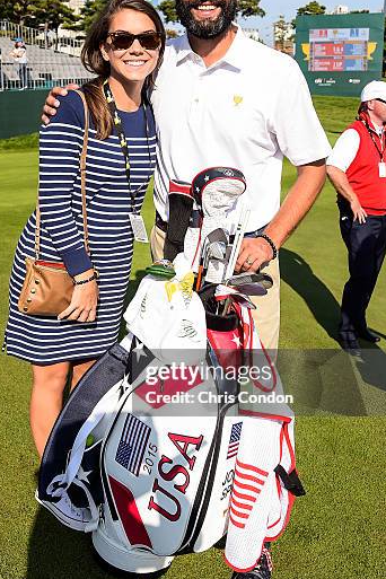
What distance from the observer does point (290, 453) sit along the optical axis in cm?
249

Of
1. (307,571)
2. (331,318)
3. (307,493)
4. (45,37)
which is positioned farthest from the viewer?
(45,37)

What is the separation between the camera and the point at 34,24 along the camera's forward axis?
53961 millimetres

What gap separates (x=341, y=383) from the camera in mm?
4585

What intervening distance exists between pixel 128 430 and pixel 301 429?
167 cm

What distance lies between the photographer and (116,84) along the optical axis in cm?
266

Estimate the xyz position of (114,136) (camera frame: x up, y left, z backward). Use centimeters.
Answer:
(58, 29, -257)

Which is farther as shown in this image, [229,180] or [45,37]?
[45,37]

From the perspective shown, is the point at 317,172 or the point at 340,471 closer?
the point at 317,172

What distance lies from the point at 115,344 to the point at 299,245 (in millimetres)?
5483

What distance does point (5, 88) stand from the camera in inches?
839

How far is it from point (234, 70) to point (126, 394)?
1320mm

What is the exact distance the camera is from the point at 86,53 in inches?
106

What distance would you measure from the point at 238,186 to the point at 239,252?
24 centimetres

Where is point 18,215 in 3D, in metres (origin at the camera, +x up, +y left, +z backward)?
(0.92, 2.17, -8.50)

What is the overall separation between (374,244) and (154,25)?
3303 millimetres

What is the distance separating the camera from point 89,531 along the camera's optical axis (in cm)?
268

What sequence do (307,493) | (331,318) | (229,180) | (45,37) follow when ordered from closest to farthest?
(229,180) → (307,493) → (331,318) → (45,37)

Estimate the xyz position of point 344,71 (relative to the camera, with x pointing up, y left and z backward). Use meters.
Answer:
(11.63, -8.11, -36.49)

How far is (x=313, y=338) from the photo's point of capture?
5362 mm

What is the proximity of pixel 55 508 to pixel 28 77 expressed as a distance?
23720mm

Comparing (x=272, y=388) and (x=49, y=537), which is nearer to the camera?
(x=272, y=388)

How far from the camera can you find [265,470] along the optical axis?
7.70 feet
